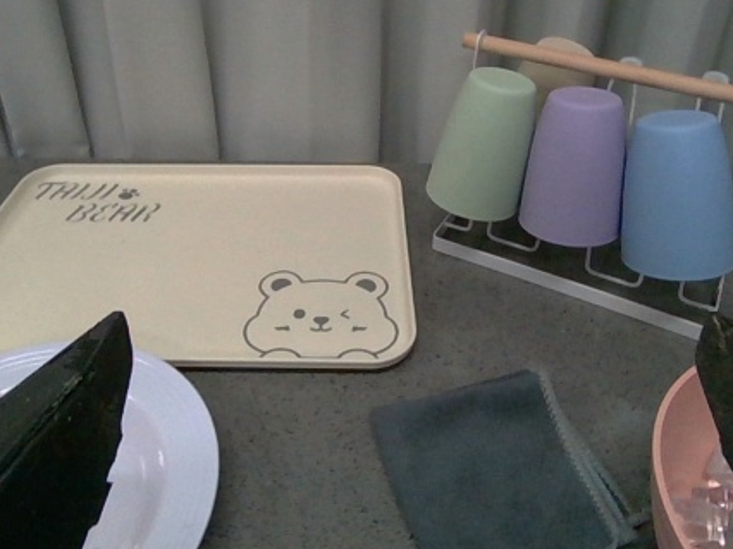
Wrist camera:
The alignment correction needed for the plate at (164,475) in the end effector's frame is 0.110 m left and 0.271 m down.
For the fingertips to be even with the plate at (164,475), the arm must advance 0.173 m.
